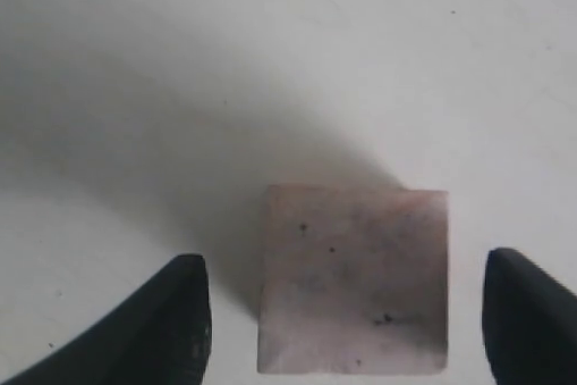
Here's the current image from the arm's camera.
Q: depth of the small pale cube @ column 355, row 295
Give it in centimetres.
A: 11.8
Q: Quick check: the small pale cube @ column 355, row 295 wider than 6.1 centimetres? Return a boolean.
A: False
